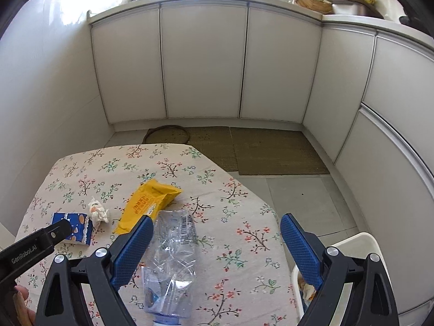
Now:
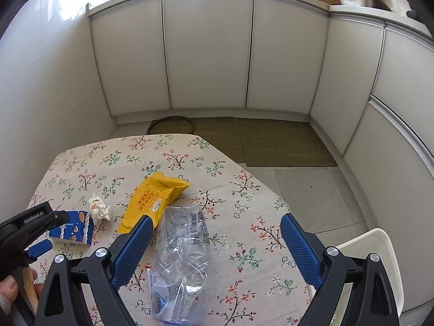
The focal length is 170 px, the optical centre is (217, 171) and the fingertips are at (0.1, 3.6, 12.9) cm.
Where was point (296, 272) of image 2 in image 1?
[280, 272]
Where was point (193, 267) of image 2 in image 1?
[182, 264]
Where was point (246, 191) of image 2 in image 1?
[234, 198]
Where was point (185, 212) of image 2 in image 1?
[176, 215]
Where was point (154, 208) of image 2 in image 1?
[149, 212]
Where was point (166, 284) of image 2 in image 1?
[157, 280]
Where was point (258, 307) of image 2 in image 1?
[243, 305]
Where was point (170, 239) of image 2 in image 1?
[163, 240]
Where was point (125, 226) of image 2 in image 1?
[122, 228]
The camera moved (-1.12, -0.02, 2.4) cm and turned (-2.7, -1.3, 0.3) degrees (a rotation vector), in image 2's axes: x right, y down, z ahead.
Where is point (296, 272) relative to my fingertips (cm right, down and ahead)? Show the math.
Match in image 1: (280, 272)
Lens distortion: too large to triangulate
Estimated depth ≈ 18.2 cm
Right of the camera ≈ 10.8 cm
Down from the camera ≈ 13.6 cm
Offset = (right, down, depth) − fingertips = (10.8, 13.6, 18.2) − (0.1, 3.6, 12.9) = (10.7, 10.0, 5.3) cm
Would the fingertips close on that exact spot? no
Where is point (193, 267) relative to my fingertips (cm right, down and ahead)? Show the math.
Match in image 1: (182, 264)
Lens distortion: too large to triangulate
Estimated depth ≈ 17.1 cm
Right of the camera ≈ -2.7 cm
Down from the camera ≈ 10.9 cm
Offset = (right, down, depth) − fingertips = (-2.7, 10.9, 17.1) − (0.1, 3.6, 12.9) = (-2.8, 7.3, 4.2) cm
Would the fingertips close on that exact spot? no
